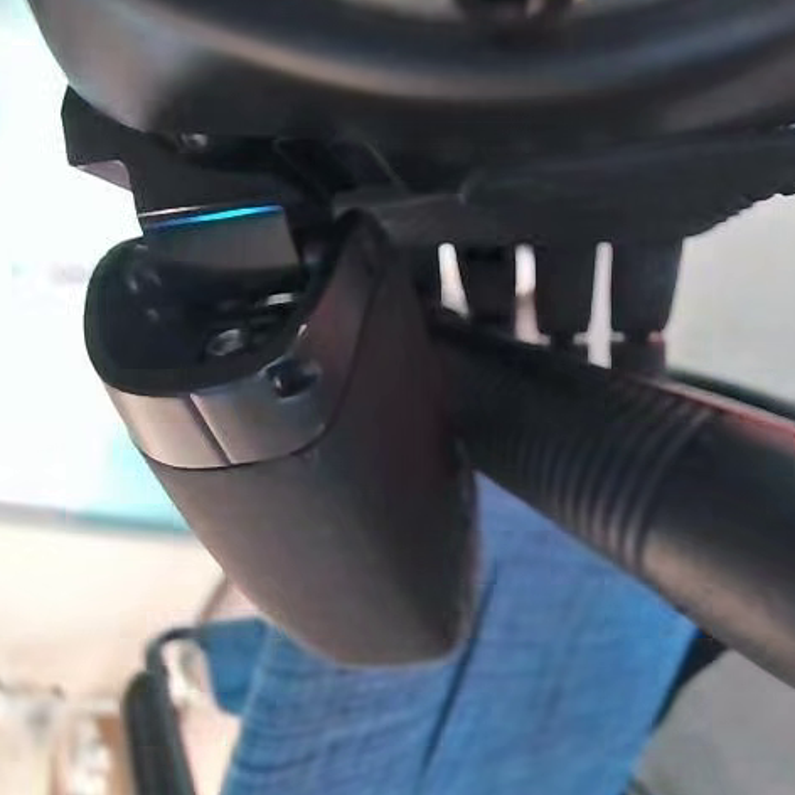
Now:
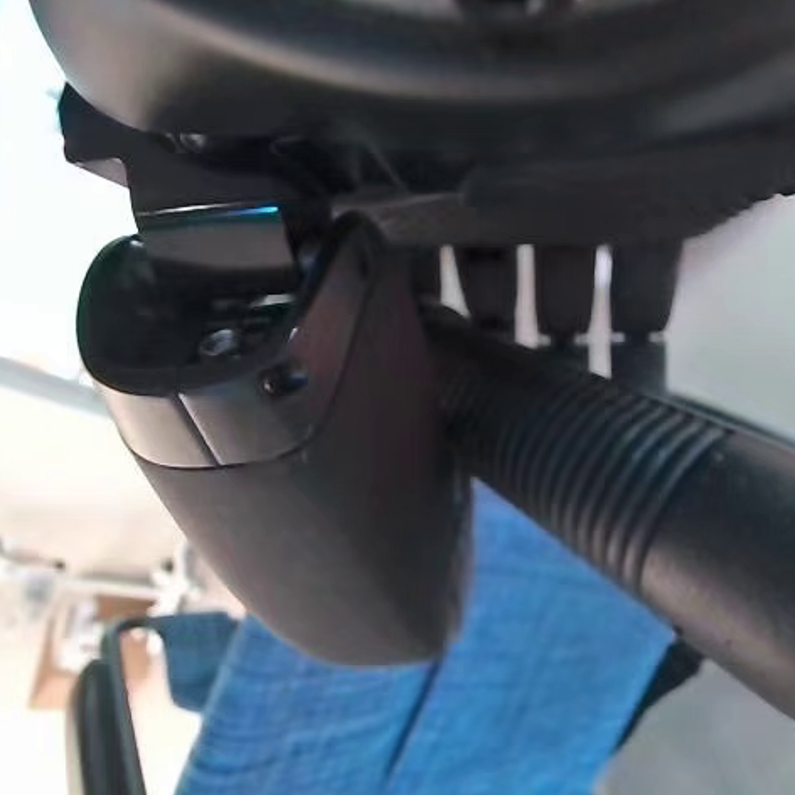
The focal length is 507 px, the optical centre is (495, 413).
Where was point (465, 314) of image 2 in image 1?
moved
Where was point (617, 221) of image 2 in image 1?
on the gripper
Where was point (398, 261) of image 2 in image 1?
on the gripper
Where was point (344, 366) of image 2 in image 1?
on the gripper
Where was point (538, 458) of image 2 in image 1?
on the gripper
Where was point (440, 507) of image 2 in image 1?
on the gripper
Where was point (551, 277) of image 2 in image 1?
on the gripper
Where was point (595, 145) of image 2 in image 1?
on the gripper
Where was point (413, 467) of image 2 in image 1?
on the gripper
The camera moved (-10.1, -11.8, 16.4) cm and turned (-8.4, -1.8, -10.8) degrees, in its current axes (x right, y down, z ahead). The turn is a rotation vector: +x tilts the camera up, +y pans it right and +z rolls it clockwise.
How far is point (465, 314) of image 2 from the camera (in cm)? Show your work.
Match in image 1: it moved, so can't triangulate
Estimated depth ≈ 11.6 cm
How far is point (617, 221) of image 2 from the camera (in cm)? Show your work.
Match in image 1: it moves with the camera, so can't triangulate
Estimated depth ≈ 7.0 cm
